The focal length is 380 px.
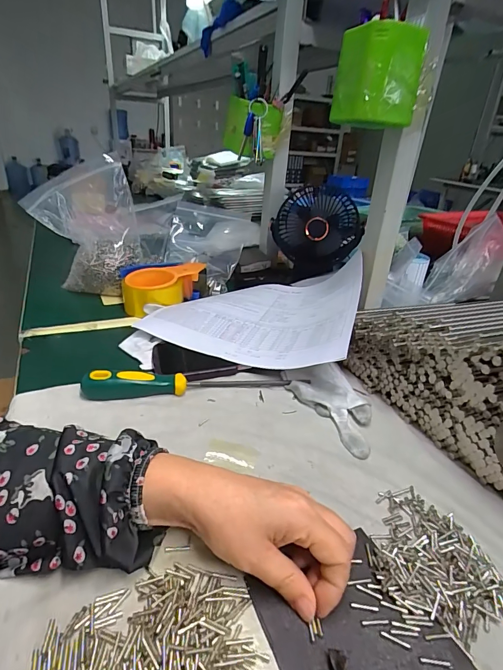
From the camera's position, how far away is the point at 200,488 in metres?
0.249

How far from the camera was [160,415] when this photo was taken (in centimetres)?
39.4

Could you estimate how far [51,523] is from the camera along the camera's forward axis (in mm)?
244

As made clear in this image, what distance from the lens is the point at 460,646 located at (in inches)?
9.15

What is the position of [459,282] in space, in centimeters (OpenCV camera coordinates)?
(34.3, -8.7, 63.3)

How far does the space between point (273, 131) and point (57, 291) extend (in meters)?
0.706

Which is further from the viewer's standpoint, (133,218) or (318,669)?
(133,218)

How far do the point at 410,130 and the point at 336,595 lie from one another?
44.7cm

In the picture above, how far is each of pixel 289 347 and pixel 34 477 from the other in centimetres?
29.9

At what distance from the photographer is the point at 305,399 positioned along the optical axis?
1.394 ft

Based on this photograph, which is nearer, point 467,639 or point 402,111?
point 467,639

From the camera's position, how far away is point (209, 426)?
1.257 ft

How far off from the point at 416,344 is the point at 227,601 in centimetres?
27.3

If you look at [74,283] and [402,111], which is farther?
[74,283]

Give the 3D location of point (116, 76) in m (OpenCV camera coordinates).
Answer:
(-0.683, -1.311, 1.941)

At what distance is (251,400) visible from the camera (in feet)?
1.400

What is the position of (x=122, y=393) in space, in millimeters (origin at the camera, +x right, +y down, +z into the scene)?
(-137, 62, 408)

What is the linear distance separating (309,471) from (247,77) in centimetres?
59.6

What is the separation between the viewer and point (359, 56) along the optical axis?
37.5 centimetres

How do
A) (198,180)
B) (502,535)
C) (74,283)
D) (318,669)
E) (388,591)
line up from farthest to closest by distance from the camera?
(198,180) → (74,283) → (502,535) → (388,591) → (318,669)

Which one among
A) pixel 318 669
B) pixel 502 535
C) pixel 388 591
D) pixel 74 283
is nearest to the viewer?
pixel 318 669

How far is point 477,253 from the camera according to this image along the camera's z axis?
62.3cm

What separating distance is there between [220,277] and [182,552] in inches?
19.43
